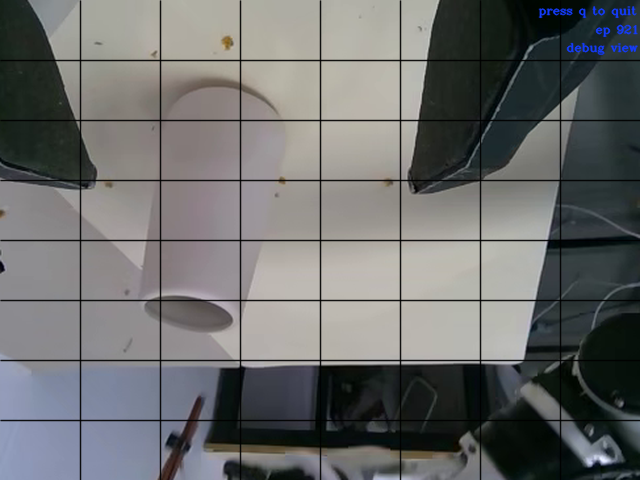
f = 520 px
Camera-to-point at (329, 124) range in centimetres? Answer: 35.3
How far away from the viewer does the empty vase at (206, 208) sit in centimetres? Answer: 27.9
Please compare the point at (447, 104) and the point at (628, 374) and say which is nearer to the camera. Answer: point at (447, 104)
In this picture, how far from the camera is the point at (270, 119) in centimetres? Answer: 31.6
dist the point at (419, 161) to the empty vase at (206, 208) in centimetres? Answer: 19.8
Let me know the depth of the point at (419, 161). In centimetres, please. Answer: 9.8
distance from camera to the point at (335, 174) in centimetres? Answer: 39.6
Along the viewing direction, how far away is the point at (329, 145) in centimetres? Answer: 37.0
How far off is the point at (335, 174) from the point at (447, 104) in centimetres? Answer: 31.6
